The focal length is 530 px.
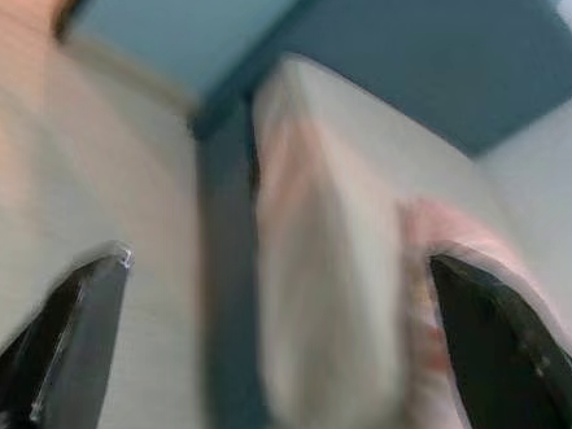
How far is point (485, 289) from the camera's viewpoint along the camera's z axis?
0.315ft

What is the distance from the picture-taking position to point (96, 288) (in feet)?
0.305

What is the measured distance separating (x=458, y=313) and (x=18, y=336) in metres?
0.079

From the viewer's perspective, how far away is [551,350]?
8.2cm

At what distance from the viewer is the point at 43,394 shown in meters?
0.070

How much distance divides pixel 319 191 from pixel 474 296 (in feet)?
2.987

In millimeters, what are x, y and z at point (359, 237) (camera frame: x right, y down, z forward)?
(125, 38, 930)

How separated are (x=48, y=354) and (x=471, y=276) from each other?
0.074m

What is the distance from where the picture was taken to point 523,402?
0.274ft

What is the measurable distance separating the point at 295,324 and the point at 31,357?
2.910 ft

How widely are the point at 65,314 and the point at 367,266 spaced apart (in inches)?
33.19

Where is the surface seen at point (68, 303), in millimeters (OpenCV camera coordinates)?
(-35, 15, 84)

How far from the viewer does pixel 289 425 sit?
895 millimetres

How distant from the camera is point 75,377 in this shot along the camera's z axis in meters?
0.081

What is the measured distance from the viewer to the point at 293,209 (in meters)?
1.048

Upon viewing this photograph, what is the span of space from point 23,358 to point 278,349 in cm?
90.4

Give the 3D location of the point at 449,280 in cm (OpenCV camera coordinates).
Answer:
(3.2, 1.3, 11.0)

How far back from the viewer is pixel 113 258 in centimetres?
10.4
